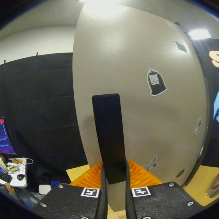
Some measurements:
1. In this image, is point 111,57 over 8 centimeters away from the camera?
Yes
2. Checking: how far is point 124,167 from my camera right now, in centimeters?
12.4 centimeters or so.
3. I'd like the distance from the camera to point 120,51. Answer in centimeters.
It's roughly 15.4 centimeters from the lens.
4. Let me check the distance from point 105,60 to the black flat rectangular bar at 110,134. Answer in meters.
Roughly 0.122 meters.
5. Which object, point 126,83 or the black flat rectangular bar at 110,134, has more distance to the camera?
Point 126,83 is deeper.
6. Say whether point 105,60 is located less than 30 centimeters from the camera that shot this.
Yes
